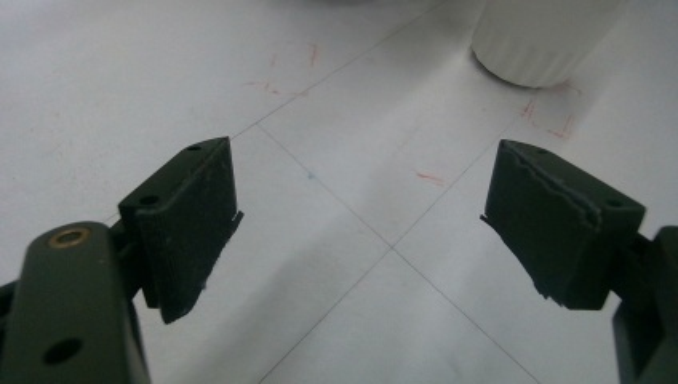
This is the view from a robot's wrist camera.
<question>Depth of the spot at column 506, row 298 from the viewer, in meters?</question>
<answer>about 0.143 m</answer>
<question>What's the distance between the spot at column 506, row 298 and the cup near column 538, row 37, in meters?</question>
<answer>about 0.130 m</answer>
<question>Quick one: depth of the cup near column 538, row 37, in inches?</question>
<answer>about 6.9 in</answer>
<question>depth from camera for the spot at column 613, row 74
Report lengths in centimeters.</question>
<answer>about 21.8 cm</answer>
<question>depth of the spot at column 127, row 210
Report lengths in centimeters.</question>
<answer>about 7.3 cm</answer>
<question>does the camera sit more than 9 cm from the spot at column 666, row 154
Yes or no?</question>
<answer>yes</answer>
